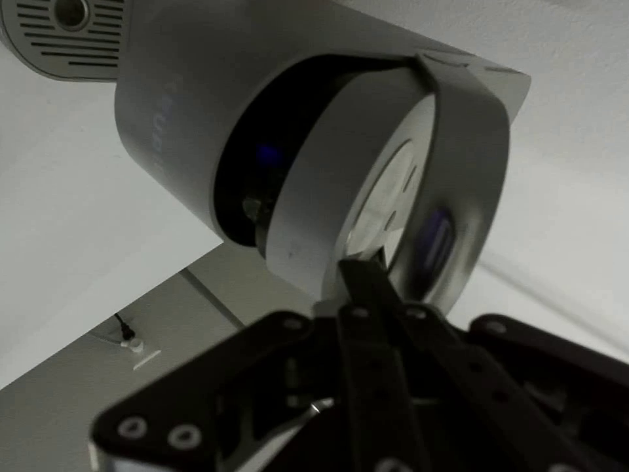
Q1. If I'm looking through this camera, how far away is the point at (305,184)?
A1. 205 mm

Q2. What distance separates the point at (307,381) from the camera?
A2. 124 mm

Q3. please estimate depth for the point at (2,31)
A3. 322 mm

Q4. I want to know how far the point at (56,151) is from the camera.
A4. 433 mm

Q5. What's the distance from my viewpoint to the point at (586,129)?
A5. 551 mm

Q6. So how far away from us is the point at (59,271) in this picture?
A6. 513 mm

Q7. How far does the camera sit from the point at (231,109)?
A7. 199 mm

